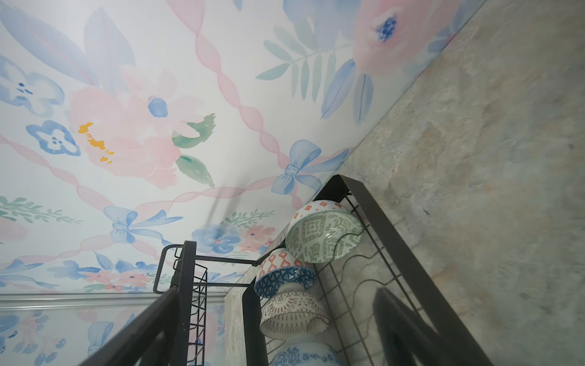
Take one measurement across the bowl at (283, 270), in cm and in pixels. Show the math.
True size ~ 9.4 cm
Edges: (256, 277), (309, 264)
Size in the image = sqrt((309 - 256)**2 + (277 - 264)**2) = 55 px
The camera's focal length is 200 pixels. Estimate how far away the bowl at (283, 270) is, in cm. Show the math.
Distance = focal length * true size / size in the image = 200 * 9.4 / 55 = 34.2 cm
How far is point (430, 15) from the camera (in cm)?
26.4
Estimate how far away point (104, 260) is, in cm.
56.1
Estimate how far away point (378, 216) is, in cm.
26.1
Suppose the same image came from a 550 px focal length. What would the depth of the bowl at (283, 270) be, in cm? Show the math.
Distance = focal length * true size / size in the image = 550 * 9.4 / 55 = 94.0 cm
